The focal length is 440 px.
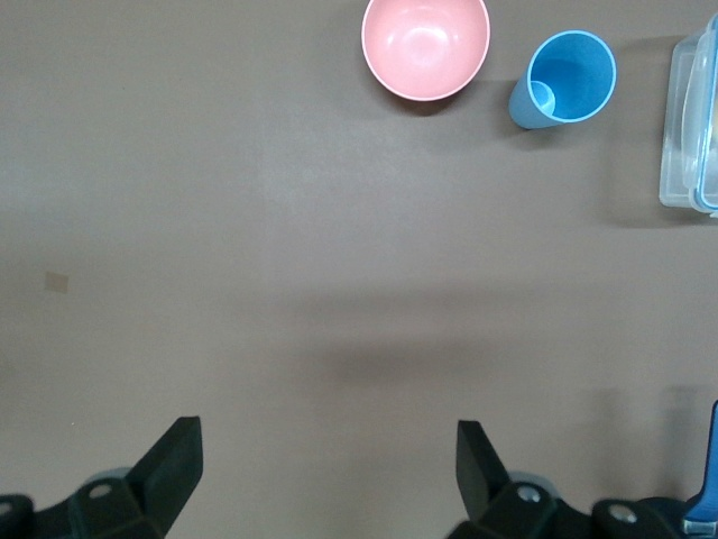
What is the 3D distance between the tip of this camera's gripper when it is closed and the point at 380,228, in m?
0.39

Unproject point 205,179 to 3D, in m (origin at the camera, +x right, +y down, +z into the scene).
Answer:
(-0.192, -0.113, 0.532)

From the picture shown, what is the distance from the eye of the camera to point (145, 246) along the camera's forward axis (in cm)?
54.5

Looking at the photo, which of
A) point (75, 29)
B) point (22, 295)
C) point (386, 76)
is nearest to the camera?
point (386, 76)

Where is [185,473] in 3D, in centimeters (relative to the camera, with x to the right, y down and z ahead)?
(-5.6, 6.4, 13.6)

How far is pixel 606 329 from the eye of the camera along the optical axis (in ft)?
1.77

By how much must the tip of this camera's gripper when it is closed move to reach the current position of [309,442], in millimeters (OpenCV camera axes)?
(-59, 168, 410)

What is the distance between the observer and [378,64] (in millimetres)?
478

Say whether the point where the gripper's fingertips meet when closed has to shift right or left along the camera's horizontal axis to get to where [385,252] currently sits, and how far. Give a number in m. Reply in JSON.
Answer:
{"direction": "right", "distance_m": 0.040}

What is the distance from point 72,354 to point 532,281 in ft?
1.97

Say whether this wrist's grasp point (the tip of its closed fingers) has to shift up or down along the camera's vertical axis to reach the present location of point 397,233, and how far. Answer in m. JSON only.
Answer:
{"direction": "up", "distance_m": 0.106}

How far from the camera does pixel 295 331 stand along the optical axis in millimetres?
553

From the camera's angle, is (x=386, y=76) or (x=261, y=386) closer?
(x=386, y=76)

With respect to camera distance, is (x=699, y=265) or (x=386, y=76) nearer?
(x=386, y=76)

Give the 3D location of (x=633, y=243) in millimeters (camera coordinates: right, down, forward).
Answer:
(329, -34, 522)

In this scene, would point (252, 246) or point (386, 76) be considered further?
point (252, 246)

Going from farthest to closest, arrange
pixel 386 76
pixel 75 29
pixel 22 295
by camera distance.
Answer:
1. pixel 22 295
2. pixel 75 29
3. pixel 386 76

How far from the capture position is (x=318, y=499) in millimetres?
585

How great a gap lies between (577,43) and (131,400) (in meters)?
0.66

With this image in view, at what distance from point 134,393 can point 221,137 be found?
0.35m

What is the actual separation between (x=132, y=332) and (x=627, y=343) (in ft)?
2.07

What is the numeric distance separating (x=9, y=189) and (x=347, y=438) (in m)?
0.54

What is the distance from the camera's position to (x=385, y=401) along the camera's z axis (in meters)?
0.56

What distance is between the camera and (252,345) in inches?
21.94

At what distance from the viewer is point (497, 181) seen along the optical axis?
1.703 ft

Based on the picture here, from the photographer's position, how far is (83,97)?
1.720 ft

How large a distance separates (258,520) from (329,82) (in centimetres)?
58.1
